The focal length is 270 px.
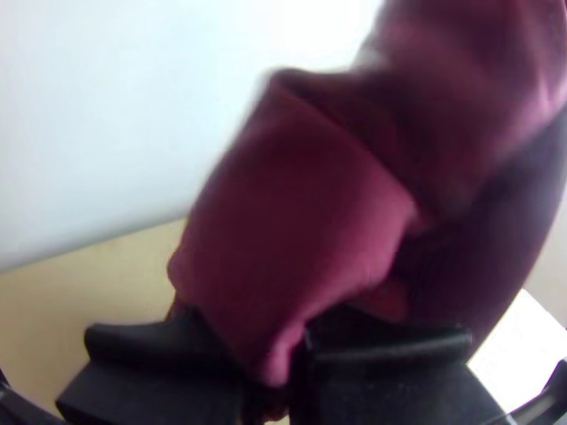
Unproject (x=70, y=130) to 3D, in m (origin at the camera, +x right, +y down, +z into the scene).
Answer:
(-0.338, -0.134, 0.321)

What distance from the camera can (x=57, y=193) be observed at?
35.2 centimetres

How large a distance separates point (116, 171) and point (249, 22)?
363 mm

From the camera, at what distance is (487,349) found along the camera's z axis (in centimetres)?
28.5

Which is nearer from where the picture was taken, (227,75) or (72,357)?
(72,357)

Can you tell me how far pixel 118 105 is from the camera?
0.357 m

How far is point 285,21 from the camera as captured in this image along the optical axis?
44.8cm

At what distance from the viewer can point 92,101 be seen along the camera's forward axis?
323mm

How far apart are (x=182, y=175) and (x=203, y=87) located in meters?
0.178

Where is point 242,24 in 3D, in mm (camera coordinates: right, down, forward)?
(-72, -342, 405)

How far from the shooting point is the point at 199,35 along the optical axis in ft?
1.227

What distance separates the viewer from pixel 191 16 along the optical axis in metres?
0.345

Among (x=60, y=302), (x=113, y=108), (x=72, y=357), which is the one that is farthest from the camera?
(x=113, y=108)

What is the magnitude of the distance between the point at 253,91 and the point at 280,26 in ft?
0.494

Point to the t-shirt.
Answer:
(296, 228)

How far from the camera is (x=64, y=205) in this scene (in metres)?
0.370

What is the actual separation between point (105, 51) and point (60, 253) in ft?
1.260

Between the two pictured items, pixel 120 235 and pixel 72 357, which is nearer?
pixel 72 357
